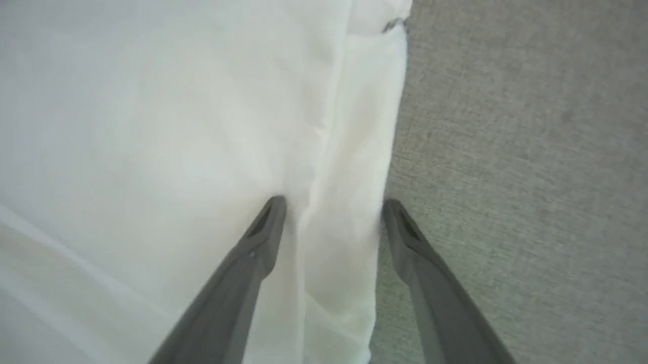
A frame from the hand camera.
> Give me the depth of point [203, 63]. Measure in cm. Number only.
10.3
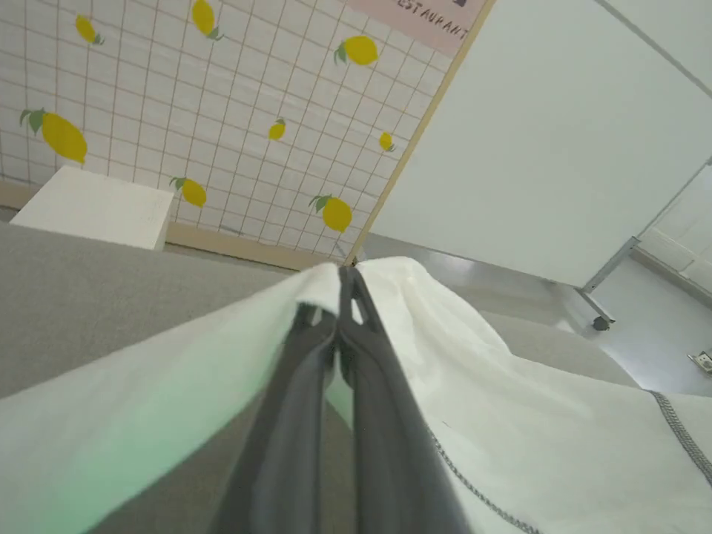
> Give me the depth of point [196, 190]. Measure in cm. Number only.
78.0
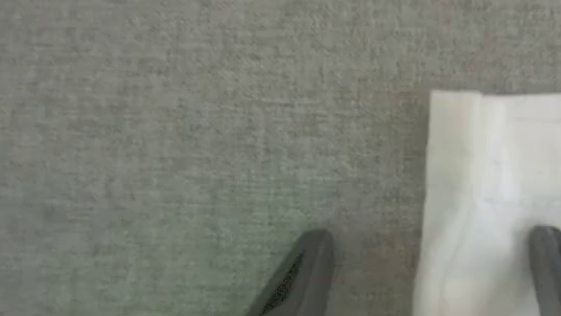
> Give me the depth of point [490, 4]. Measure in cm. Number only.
11.4
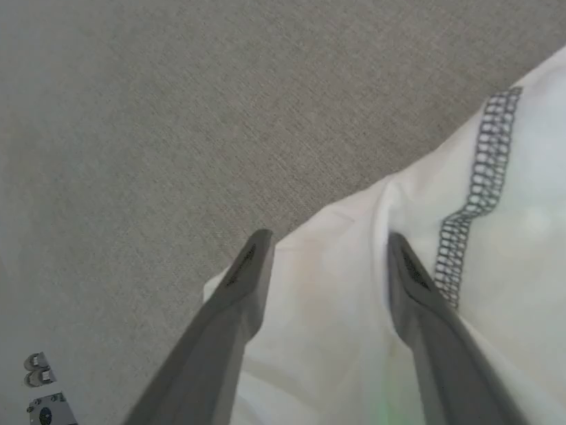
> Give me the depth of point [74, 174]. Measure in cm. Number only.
19.7
